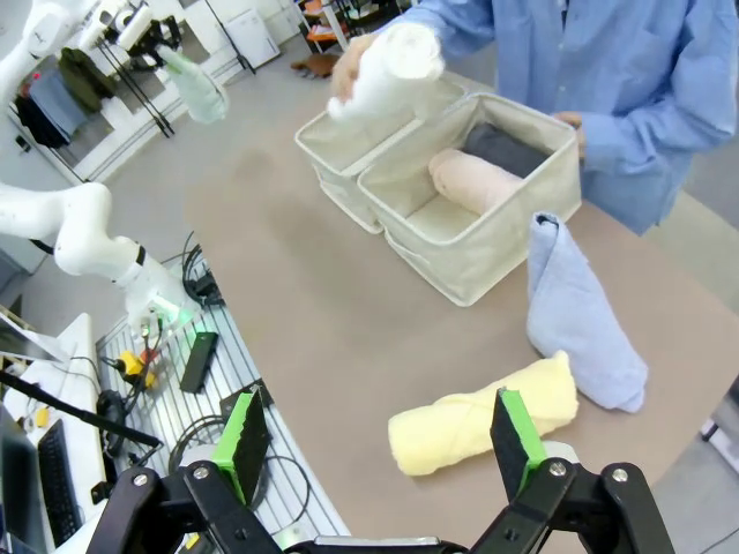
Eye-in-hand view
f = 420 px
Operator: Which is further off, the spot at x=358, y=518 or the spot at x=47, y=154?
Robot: spot at x=47, y=154
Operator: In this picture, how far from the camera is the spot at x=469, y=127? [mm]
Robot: 677
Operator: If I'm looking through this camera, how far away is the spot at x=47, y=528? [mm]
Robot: 708
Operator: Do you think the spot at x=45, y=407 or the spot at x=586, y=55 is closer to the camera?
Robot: spot at x=586, y=55
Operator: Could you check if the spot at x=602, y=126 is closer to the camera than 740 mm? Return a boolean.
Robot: True
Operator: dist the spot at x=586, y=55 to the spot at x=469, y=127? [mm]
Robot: 245
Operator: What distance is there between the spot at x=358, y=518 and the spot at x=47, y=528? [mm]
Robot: 908
